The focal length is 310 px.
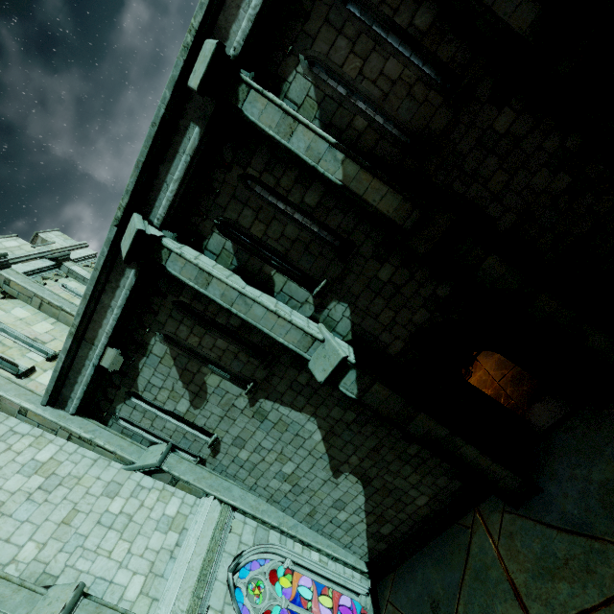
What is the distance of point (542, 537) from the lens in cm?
607

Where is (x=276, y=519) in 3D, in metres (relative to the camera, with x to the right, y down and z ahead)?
(-0.84, 5.91, 8.54)

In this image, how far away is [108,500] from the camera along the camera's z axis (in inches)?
283

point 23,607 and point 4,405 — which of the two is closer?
point 23,607

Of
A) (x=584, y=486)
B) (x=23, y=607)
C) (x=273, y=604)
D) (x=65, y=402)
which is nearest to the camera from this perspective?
(x=23, y=607)

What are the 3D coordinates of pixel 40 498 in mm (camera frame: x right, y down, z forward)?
(-5732, 4121, 6609)

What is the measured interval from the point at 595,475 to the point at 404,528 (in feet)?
15.6

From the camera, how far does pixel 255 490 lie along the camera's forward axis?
867cm

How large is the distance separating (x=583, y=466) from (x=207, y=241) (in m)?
8.86

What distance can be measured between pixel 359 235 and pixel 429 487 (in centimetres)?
667

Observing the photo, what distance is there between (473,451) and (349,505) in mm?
3854

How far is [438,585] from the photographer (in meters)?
7.29

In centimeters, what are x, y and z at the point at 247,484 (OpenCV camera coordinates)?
(-166, 501, 865)

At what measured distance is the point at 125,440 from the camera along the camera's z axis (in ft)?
26.9

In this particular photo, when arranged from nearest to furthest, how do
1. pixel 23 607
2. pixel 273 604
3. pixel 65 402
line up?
pixel 23 607
pixel 273 604
pixel 65 402

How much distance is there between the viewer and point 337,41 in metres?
5.09

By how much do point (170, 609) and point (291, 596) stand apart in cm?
336

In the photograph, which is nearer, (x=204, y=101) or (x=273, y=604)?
(x=204, y=101)

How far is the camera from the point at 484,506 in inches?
291

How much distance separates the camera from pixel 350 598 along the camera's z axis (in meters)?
8.49

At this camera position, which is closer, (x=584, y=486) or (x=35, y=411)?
(x=584, y=486)

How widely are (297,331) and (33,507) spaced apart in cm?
665

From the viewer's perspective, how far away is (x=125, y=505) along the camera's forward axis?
7.27m
